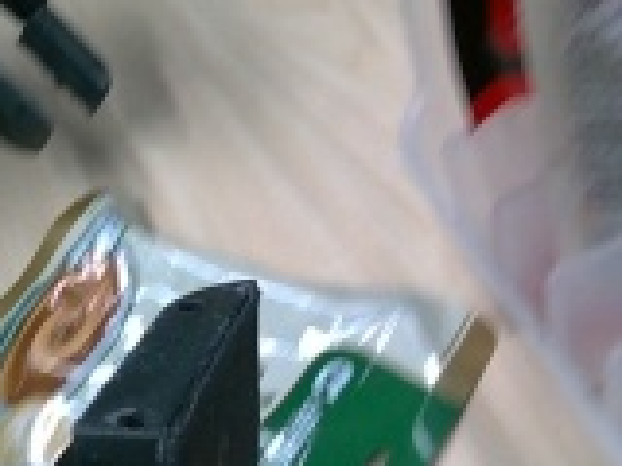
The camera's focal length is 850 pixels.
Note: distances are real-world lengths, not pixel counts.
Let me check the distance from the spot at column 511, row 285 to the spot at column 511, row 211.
I get 2.2 centimetres.

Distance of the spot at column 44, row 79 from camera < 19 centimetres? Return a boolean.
false

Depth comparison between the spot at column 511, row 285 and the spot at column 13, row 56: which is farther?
The spot at column 13, row 56 is further away.

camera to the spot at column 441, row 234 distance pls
The depth is 28.2 centimetres.

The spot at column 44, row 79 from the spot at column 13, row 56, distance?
approx 3.8 centimetres

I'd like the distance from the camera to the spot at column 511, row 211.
That's 21.1 centimetres.

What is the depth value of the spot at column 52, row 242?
Roughly 32.5 centimetres.

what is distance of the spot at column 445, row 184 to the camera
23.5 centimetres, roughly.

